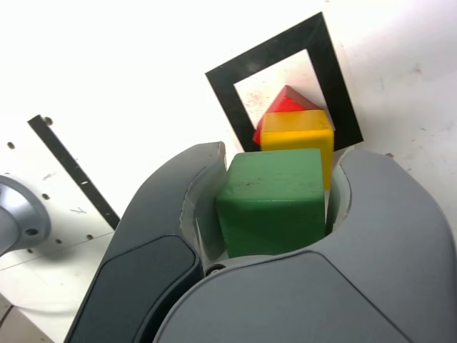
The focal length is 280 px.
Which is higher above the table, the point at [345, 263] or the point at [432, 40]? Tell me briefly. The one that's higher is the point at [345, 263].
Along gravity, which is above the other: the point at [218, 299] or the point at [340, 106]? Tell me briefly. The one that's higher is the point at [218, 299].
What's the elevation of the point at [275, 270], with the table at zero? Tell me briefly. Measured up from the table, the point at [275, 270] is at 19.1 centimeters.
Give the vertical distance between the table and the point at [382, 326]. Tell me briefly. Measured up from the table, the point at [382, 326] is at 20.1 centimeters.
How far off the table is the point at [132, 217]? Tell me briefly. The point at [132, 217] is 17.4 centimeters above the table.
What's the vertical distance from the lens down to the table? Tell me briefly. The lens's height over the table is 23.5 centimeters.
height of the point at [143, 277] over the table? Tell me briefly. Relative to the table, the height of the point at [143, 277] is 19.3 centimeters.
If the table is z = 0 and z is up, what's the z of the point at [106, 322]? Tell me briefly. Relative to the table, the height of the point at [106, 322] is 20.3 centimeters.
